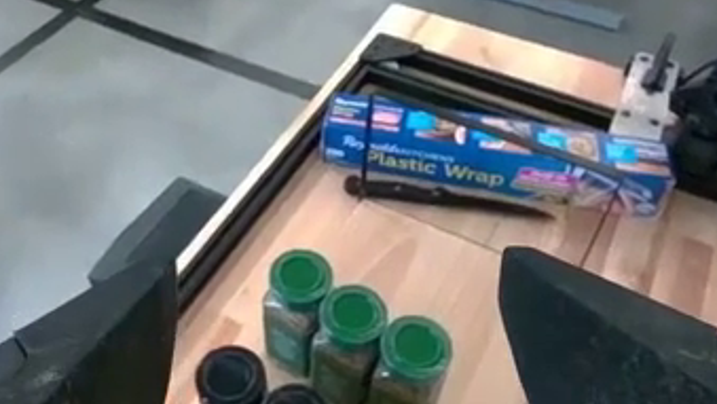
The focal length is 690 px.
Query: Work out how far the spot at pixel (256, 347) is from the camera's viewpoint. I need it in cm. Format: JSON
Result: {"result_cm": 60}
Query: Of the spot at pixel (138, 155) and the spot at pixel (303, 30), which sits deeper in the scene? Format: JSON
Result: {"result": "spot at pixel (303, 30)"}
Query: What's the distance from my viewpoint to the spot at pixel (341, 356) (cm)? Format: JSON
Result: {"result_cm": 47}
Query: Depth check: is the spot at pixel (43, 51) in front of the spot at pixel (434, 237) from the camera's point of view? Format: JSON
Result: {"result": false}
